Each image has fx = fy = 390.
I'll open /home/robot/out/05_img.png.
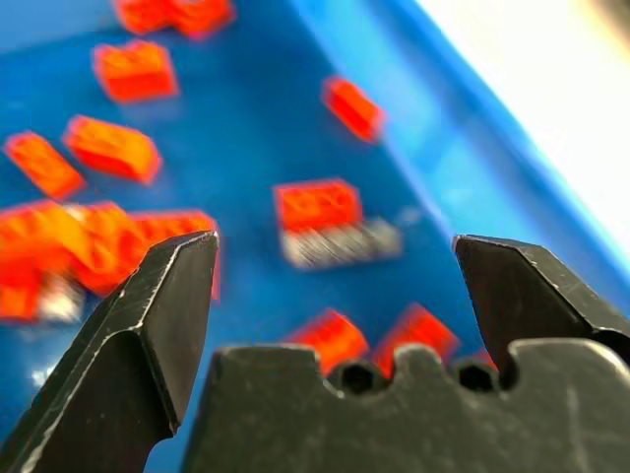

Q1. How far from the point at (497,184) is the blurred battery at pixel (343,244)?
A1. 0.081 m

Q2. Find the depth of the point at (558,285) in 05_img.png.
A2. 0.066 m

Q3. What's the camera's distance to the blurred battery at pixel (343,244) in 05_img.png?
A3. 0.172 m

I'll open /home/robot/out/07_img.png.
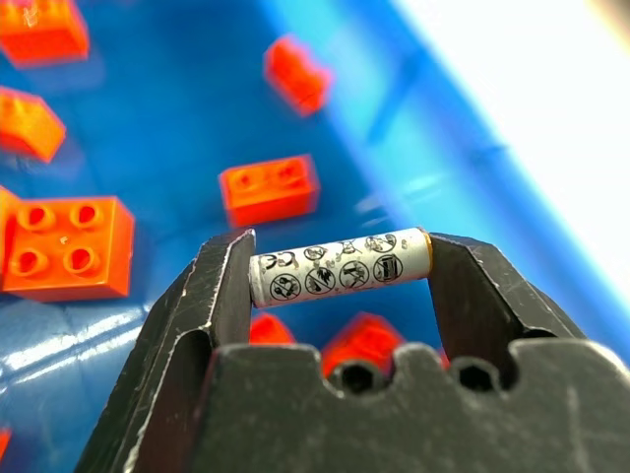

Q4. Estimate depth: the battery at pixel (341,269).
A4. 0.101 m

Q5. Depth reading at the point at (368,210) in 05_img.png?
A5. 0.182 m

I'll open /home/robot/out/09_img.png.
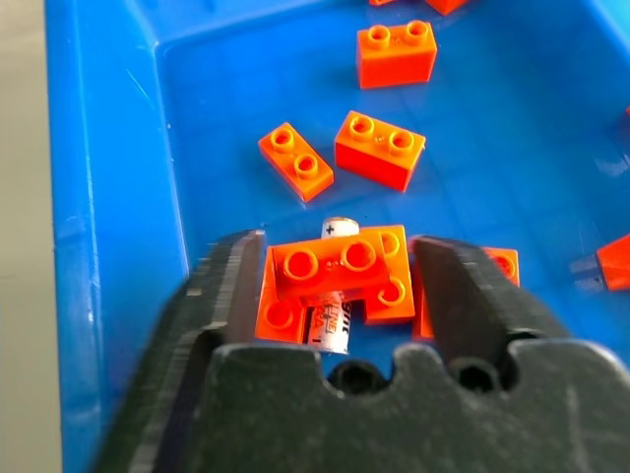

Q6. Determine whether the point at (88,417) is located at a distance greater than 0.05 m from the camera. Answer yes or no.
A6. yes

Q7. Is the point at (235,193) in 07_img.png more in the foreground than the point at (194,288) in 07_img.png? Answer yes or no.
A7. no

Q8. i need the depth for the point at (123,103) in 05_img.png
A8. 0.201 m

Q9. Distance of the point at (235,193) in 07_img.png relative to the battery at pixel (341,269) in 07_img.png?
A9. 0.059 m

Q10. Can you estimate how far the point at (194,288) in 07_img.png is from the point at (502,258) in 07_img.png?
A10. 0.061 m

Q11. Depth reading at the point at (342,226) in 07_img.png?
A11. 0.157 m

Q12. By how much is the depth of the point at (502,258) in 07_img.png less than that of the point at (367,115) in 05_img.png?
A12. 0.114 m

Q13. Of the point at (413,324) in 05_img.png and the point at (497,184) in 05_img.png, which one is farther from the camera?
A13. the point at (497,184) in 05_img.png

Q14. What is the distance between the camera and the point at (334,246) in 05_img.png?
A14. 0.172 m

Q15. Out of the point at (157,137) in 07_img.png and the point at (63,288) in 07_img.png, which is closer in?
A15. the point at (63,288) in 07_img.png

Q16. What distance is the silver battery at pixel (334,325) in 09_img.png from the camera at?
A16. 0.127 m

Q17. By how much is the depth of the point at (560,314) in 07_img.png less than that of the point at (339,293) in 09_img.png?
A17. 0.054 m

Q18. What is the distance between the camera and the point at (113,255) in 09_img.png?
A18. 0.097 m

